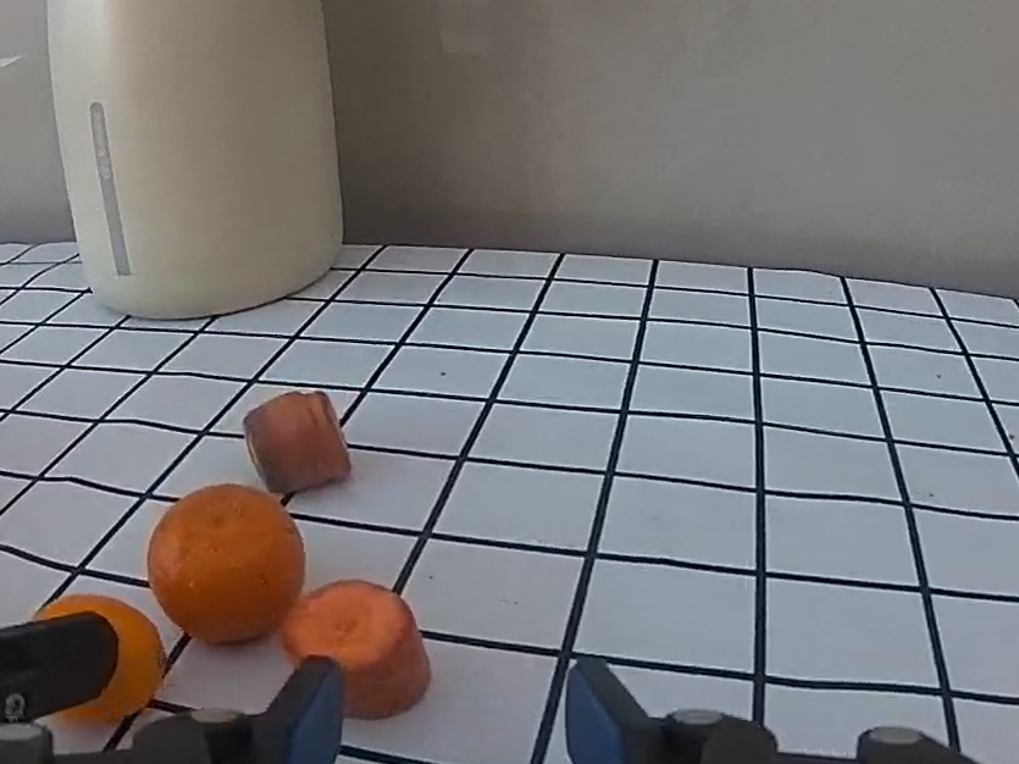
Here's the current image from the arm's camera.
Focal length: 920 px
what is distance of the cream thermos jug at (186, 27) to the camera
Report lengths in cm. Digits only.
33.7
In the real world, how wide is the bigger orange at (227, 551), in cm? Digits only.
3.8
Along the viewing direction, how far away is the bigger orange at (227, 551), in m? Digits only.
0.210
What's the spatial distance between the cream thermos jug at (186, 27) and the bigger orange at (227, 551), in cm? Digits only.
24.6
